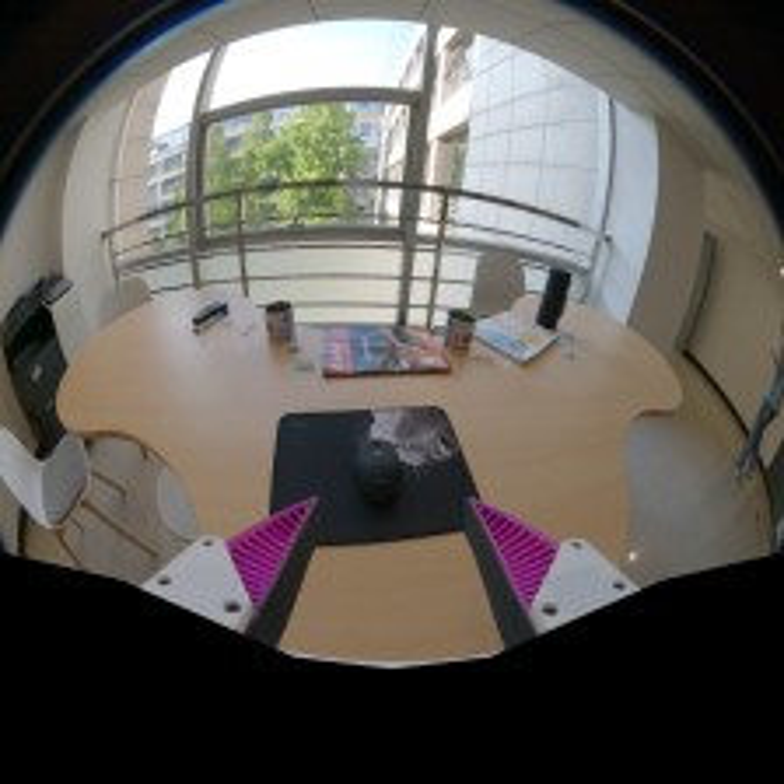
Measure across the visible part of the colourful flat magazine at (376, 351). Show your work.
Real span ≈ 27.7 cm
Endpoints: (323, 351), (442, 351)
Span in the image = 442 - 323 = 119 px
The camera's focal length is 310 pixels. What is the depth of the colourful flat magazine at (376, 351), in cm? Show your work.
Depth = focal length · real span / span in the image = 310 · 27.7 / 119 = 72.2 cm
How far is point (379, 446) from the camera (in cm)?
43.8
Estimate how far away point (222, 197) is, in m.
1.421
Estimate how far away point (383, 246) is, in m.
1.835
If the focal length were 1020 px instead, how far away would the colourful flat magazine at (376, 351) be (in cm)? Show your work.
Depth = focal length · real span / span in the image = 1020 · 27.7 / 119 = 237.4 cm
